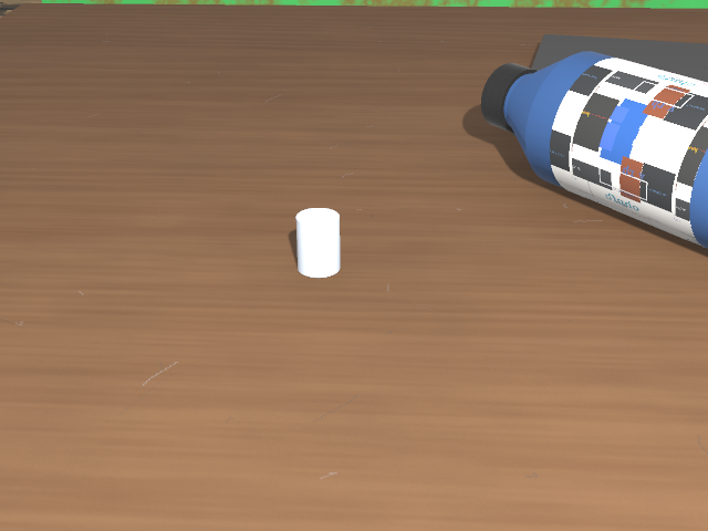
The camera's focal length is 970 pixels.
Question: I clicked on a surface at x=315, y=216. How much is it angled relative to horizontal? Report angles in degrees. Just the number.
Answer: 0

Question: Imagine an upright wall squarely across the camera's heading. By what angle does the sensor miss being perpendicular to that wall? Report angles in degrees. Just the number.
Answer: 62

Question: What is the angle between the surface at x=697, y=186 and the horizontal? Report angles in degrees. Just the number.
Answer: 83

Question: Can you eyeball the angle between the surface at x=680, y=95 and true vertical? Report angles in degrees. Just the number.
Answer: 69

